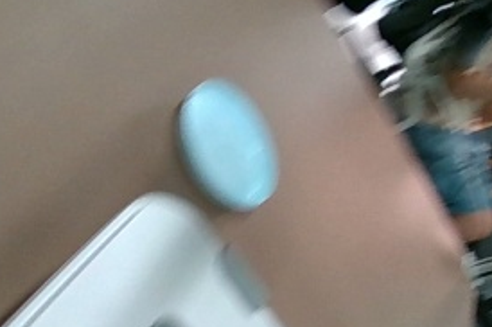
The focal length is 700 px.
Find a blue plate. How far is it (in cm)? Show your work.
Position in the image: (227, 141)
Opposite edges: (197, 87), (257, 206)
Size in the image = sqrt((257 - 197)**2 + (206 - 87)**2) = 133 px
True size ~ 18.8 cm
Distance = focal length * true size / size in the image = 700 * 18.8 / 133 = 98.9 cm
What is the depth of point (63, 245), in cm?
71.5
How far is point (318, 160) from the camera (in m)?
1.261
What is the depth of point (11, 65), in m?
0.742
